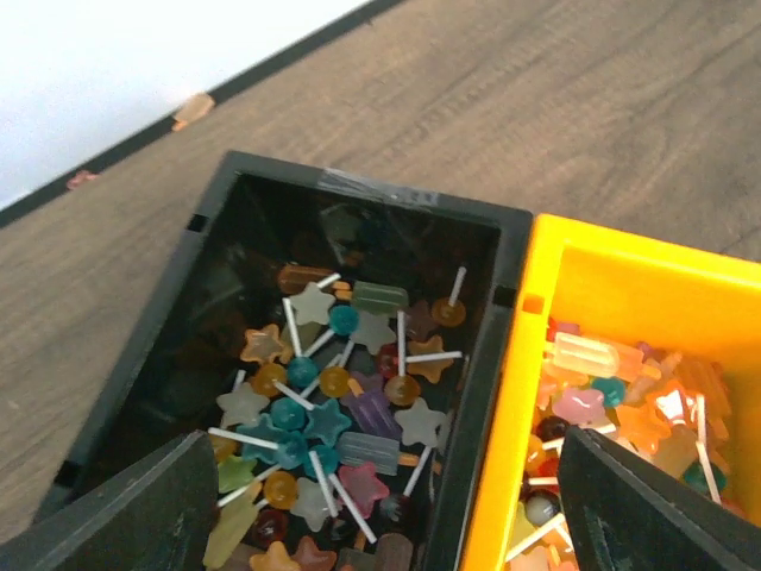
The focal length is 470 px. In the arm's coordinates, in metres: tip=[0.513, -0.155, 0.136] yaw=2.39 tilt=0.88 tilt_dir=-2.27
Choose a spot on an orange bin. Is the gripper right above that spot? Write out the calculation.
Orange bin: pixel (648, 299)
Spot straight below the gripper: (407, 485)
Gap right in the picture: about 0.092 m
Gap up in the picture: about 0.058 m
Picture right, in the arm's axes = (cos(yaw), sin(yaw)) = (cos(2.39), sin(2.39)) = (-0.731, 0.683)
Picture up, in the arm's axes = (-sin(yaw), cos(yaw)) = (-0.683, -0.731)
Move = gap right * picture right + gap up * picture up = 0.092 * (-0.731, 0.683) + 0.058 * (-0.683, -0.731) = (-0.107, 0.020) m
New position = tip + move = (0.513, -0.155) + (-0.107, 0.020) = (0.406, -0.135) m
Distance to move = sqrt((-0.107)^2 + 0.020^2) = 0.109 m
Lined up (within 0.02 m)? 0.109 >= 0.02, so no
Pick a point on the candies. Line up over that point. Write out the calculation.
Candies: pixel (327, 426)
Spot straight below the gripper: (407, 485)
Gap right in the picture: about -0.034 m
Gap up in the picture: about 0.023 m
Picture right, in the arm's axes = (cos(yaw), sin(yaw)) = (cos(2.39), sin(2.39)) = (-0.731, 0.683)
Picture up, in the arm's axes = (-sin(yaw), cos(yaw)) = (-0.683, -0.731)
Move = gap right * picture right + gap up * picture up = -0.034 * (-0.731, 0.683) + 0.023 * (-0.683, -0.731) = (0.009, -0.040) m
New position = tip + move = (0.513, -0.155) + (0.009, -0.040) = (0.522, -0.195) m
Distance to move = sqrt(0.009^2 + (-0.040)^2) = 0.041 m
Lined up already (within 0.02 m)? 0.041 >= 0.02, so no
